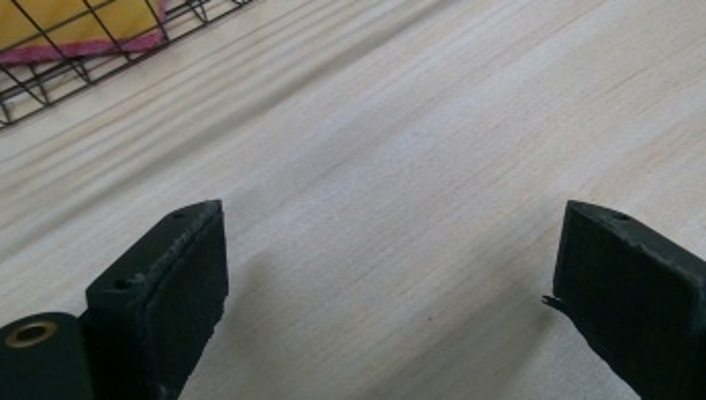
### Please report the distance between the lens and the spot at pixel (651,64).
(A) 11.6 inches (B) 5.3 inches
B

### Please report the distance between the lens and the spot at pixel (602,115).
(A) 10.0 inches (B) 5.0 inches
B

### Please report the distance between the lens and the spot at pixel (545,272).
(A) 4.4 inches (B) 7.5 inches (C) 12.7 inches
A

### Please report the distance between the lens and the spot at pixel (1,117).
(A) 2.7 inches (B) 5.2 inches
B

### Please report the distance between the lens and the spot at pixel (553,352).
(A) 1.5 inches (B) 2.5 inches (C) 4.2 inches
C

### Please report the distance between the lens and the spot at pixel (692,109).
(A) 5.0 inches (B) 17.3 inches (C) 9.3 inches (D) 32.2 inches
A

